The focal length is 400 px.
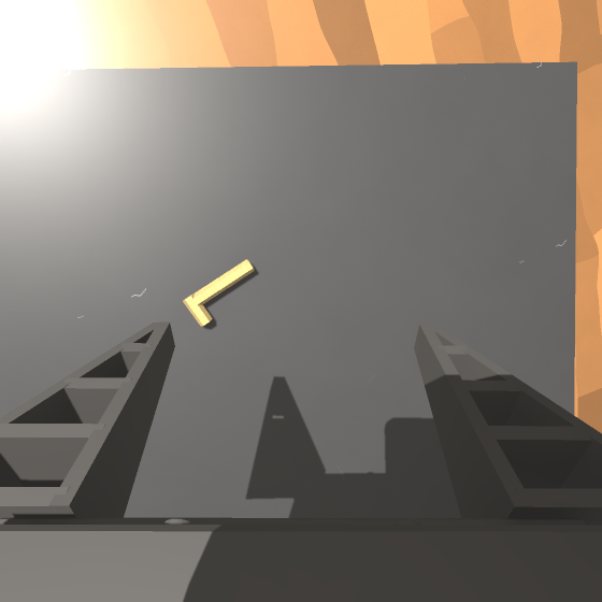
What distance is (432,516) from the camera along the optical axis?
239mm

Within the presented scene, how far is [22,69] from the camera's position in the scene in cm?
16.7

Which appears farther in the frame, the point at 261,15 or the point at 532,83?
the point at 532,83

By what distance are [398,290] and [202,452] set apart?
13.2cm

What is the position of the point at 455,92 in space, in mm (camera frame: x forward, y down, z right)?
(207, -108, 80)

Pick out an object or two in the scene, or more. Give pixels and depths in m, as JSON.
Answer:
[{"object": "hex key", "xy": [214, 290], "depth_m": 0.189}]

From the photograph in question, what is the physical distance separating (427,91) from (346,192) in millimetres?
66

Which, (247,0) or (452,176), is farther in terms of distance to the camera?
(452,176)

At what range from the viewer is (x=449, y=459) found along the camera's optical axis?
0.09m

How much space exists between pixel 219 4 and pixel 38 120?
95 mm

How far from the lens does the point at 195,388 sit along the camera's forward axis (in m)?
0.20

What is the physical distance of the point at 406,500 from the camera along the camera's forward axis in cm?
23.4

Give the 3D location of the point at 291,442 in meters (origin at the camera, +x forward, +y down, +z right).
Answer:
(0.214, 0.076, -0.005)

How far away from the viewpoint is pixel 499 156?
0.22 meters

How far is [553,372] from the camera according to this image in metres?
0.24

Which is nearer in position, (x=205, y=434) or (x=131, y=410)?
(x=131, y=410)

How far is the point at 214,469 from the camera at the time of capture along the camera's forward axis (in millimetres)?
206

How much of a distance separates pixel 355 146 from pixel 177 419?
0.16 metres
